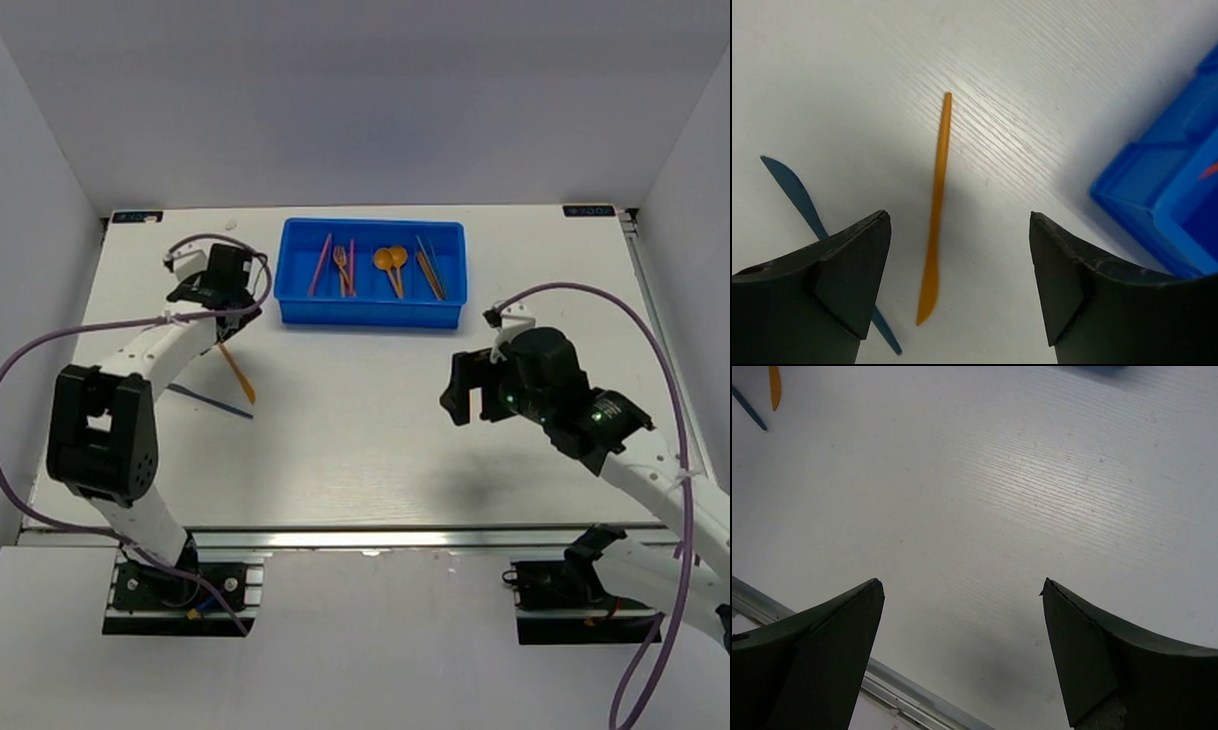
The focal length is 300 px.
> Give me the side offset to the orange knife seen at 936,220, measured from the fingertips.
21 mm to the left
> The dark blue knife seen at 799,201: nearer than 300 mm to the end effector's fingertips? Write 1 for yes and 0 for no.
1
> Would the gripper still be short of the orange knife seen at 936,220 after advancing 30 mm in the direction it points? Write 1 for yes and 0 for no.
1
